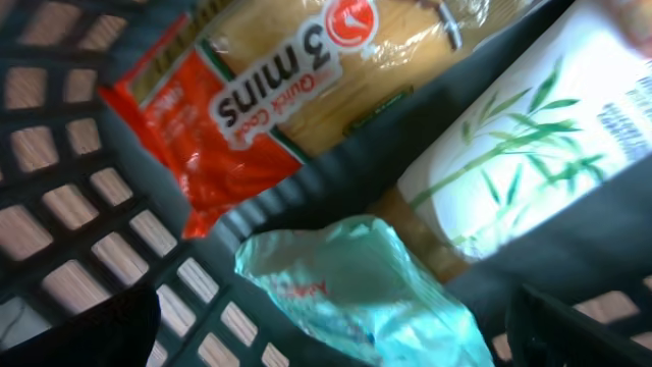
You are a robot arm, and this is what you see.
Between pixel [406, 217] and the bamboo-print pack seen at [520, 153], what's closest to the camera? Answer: The bamboo-print pack seen at [520, 153]
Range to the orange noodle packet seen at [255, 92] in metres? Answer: 0.13 meters
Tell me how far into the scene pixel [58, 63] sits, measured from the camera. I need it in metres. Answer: 0.14 meters
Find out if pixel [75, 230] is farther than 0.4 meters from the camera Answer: No
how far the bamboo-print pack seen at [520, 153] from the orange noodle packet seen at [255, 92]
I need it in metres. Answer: 0.10 meters
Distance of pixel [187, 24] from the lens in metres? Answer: 0.13 meters
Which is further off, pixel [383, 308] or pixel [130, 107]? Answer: Pixel [130, 107]
